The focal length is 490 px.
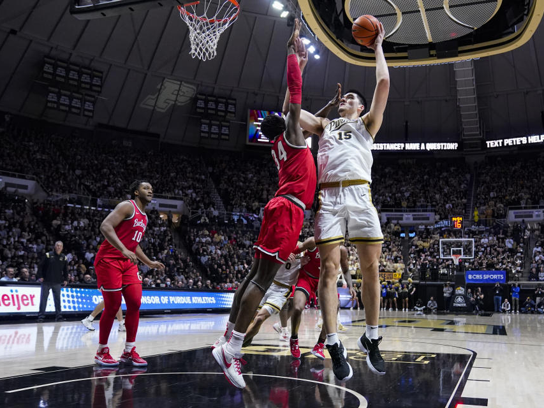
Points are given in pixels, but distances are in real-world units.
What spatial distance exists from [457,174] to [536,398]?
31518mm

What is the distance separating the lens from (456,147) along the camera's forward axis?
3291 centimetres

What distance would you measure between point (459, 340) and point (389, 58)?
5386 millimetres

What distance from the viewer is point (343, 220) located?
437 cm

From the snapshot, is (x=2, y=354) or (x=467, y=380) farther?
(x=2, y=354)

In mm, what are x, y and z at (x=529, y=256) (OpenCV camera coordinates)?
(14321, 2925, 26943)

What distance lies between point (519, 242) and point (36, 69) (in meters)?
27.7

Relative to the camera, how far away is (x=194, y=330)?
1078 cm

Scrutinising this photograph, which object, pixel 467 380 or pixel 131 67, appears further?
pixel 131 67

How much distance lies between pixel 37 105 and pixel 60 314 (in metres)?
18.5

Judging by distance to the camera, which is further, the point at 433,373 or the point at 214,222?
the point at 214,222

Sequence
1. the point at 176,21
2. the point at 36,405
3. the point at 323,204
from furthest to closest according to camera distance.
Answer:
the point at 176,21
the point at 323,204
the point at 36,405

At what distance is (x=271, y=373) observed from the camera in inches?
205

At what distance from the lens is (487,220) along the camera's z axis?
29.9 m

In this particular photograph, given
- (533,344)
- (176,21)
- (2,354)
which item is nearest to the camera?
(2,354)

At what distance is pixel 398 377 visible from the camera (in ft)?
16.4

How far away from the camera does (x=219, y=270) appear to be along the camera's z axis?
2343 centimetres

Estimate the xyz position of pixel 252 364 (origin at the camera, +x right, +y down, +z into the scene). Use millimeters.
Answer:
(-232, 1891, 5742)

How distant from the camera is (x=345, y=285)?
28.7 ft

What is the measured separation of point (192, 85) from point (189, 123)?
10.6 ft

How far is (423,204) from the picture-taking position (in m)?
32.2

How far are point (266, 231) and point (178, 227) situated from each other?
2379cm

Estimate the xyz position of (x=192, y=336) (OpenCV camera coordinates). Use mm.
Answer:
(-1511, 2522, 9289)
